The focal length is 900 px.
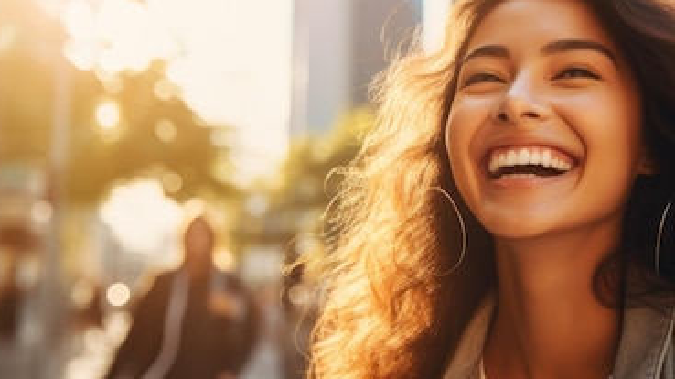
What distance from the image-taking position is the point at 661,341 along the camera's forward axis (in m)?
1.48

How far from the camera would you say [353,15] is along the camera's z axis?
72.9 metres

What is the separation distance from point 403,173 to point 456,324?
0.42 metres

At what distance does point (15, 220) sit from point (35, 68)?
32.3m

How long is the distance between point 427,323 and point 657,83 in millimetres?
753

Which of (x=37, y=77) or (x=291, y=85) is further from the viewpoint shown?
(x=291, y=85)

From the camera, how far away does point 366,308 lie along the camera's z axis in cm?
224

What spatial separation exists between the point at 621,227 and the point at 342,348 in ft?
2.57

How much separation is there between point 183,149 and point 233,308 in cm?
1591

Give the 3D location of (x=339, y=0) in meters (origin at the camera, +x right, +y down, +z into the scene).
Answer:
(0.18, -15.07, 72.19)

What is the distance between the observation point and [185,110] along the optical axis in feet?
56.7

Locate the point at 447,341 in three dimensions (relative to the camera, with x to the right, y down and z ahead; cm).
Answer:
(25, 34, 202)

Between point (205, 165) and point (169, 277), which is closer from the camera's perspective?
point (169, 277)

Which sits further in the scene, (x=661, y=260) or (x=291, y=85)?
(x=291, y=85)

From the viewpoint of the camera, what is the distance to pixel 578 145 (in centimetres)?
159

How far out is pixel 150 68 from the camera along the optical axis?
1058 cm

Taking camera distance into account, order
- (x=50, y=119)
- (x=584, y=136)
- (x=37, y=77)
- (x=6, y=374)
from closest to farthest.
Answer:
(x=584, y=136), (x=37, y=77), (x=50, y=119), (x=6, y=374)

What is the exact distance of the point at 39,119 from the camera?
1649 cm

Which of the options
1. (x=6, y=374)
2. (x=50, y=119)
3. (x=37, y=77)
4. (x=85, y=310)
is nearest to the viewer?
(x=37, y=77)

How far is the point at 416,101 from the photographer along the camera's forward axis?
7.33 ft

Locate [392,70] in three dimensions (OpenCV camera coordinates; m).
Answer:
(0.15, -0.33, 2.49)

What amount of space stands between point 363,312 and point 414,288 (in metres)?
0.19

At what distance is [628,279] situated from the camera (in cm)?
168
